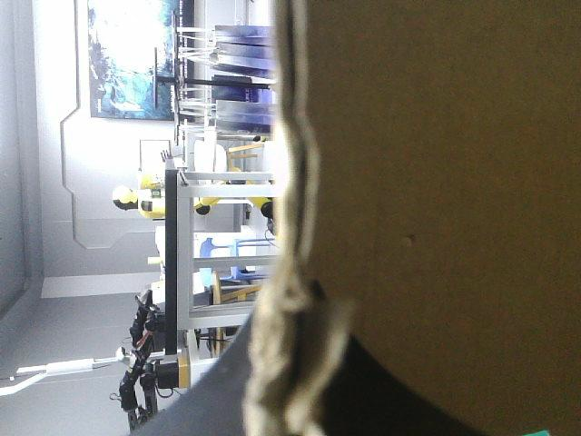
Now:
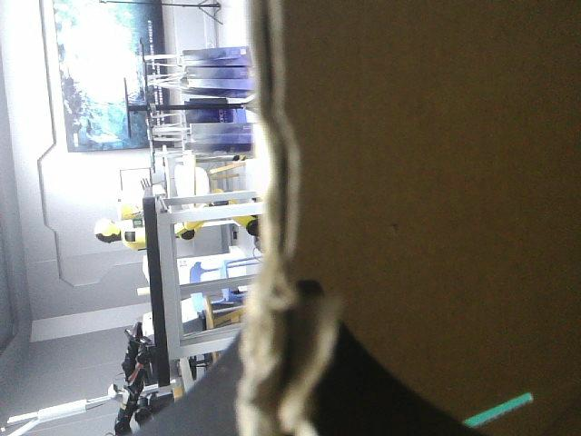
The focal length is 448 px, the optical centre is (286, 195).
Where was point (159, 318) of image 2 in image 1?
[170, 289]
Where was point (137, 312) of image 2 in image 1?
[146, 279]
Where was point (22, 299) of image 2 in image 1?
[36, 256]
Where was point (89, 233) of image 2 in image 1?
[106, 199]
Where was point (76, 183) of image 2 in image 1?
[97, 148]
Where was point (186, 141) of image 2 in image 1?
[210, 117]
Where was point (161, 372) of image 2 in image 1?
[168, 340]
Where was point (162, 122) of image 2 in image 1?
[185, 95]
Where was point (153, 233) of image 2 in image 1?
[173, 206]
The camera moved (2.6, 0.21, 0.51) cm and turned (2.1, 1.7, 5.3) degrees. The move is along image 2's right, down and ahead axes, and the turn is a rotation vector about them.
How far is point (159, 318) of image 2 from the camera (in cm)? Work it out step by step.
Match in image 1: (170, 289)
Lens distortion: small
With the camera's turn undone = (170, 289) rotated by (-2.1, -1.7, -5.3) degrees = (165, 318)
Disparity in x = 165 - 159 = 6 px, too small to triangulate
Estimated depth ≈ 197.4 cm
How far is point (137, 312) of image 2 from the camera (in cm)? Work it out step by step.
Match in image 1: (146, 279)
Lens distortion: small
With the camera's turn undone = (146, 279) rotated by (-2.1, -1.7, -5.3) degrees = (139, 310)
Disparity in x = 139 - 137 = 2 px, too small to triangulate
Estimated depth ≈ 659.2 cm
